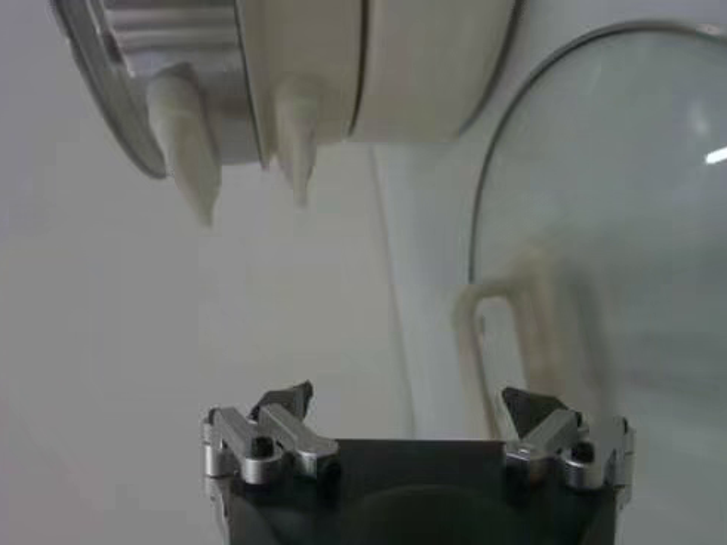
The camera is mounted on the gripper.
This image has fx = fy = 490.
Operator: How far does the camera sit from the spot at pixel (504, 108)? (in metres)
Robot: 0.292 metres from the camera.
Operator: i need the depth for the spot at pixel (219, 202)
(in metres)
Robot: Estimated at 0.623 metres.
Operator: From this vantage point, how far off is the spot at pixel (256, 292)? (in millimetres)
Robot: That's 621 millimetres.
